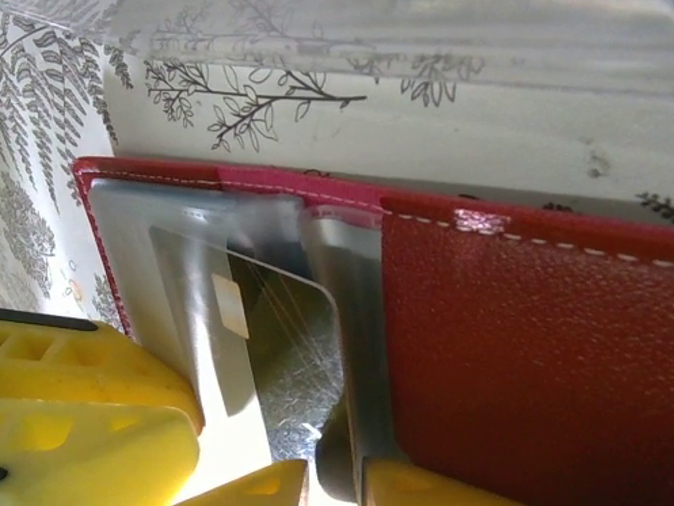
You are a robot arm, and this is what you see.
Give me the depth of the spot at (437,295). 6.9 centimetres
Is the spot at (139,224) less than 6 centimetres from the camera? Write 1 for yes and 0 for no. 0
How far off is the spot at (175,23) from whoever took this picture? 9.8 centimetres
camera to the spot at (309,441) distance pls 10.0 centimetres
depth from camera for the spot at (58,265) 20.8 centimetres
Do you think the spot at (133,438) or the spot at (19,288) is closer to the camera? the spot at (133,438)
What is the distance between the spot at (58,265) and the spot at (133,438), measured point to point? 13.0 centimetres
